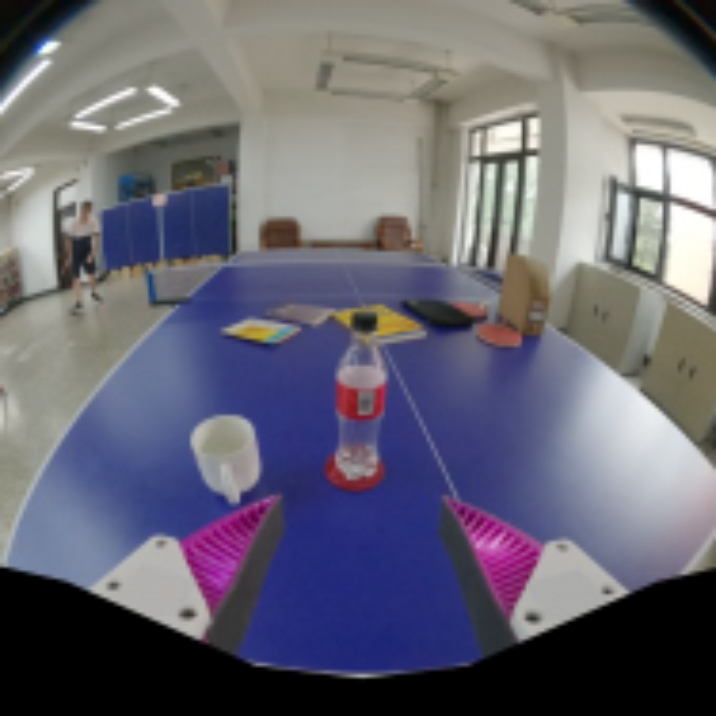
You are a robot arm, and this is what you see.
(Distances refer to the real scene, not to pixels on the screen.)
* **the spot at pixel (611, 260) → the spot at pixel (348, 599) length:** 439.1 centimeters
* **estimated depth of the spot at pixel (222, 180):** 542.9 centimeters
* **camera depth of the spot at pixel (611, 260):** 303.5 centimeters
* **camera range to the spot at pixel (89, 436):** 49.0 centimeters
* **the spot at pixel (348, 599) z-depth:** 29.6 centimeters
